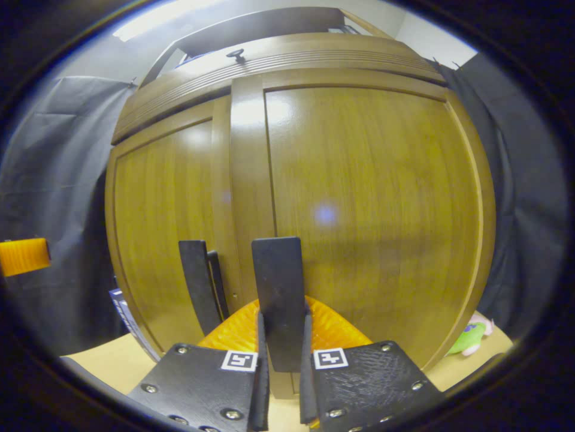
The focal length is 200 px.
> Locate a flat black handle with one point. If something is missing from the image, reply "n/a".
[277, 300]
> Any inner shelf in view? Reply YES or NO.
NO
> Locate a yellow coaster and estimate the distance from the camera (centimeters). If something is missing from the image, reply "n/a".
n/a
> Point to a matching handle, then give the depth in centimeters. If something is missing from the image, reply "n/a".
[200, 285], 14.7 centimetres
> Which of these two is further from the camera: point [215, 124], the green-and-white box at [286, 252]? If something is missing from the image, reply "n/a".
n/a
